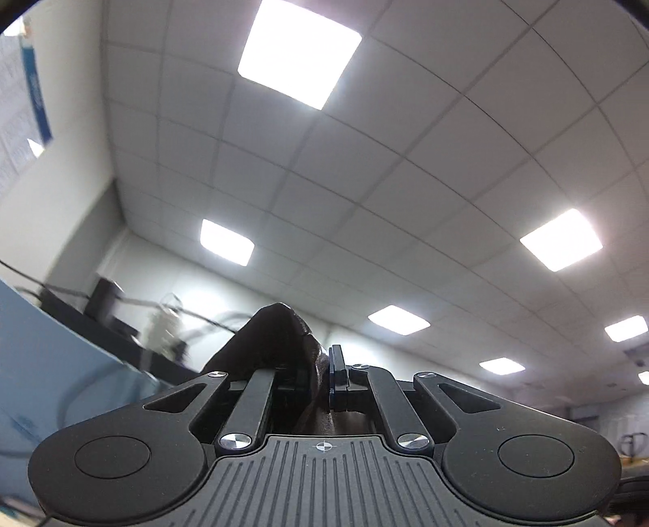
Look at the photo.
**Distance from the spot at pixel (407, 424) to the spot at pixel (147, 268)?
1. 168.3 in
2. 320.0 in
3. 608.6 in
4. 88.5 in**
1

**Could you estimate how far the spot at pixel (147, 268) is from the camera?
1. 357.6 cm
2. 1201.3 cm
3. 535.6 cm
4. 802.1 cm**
1

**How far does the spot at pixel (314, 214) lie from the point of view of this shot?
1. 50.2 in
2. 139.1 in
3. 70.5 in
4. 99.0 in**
4

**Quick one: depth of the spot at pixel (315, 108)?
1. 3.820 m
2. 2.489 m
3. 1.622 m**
3

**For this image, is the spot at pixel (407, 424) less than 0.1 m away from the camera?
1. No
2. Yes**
2

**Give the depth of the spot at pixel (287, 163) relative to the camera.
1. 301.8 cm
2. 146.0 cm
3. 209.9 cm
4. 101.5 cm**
3

